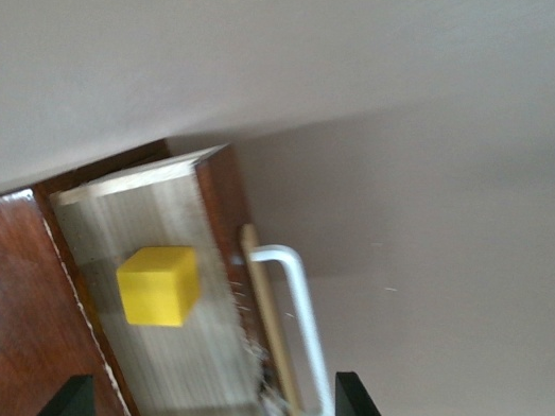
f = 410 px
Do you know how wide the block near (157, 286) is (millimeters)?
That'd be about 64 millimeters.

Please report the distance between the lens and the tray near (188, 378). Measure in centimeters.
Around 37.9 centimeters.

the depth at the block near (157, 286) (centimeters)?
Its depth is about 30.1 centimeters.

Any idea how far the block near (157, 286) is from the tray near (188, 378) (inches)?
Roughly 4.9 inches in a straight line.

